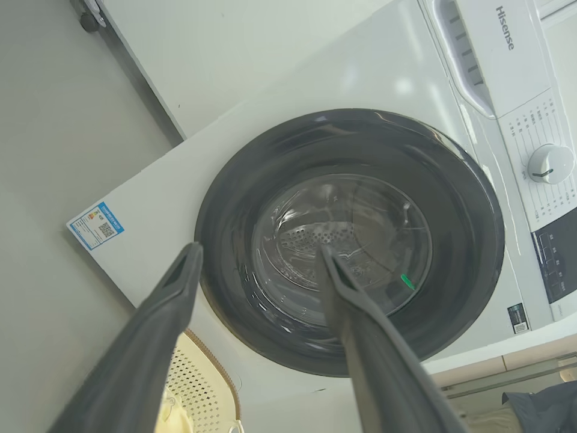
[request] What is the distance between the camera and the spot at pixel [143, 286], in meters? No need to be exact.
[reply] Approximately 0.54m.
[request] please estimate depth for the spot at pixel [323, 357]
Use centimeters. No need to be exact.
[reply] Around 57cm.
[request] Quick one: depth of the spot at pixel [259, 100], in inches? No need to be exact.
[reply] It's 17in away.
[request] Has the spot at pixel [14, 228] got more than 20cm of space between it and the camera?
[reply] Yes
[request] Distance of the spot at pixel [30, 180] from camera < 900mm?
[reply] Yes
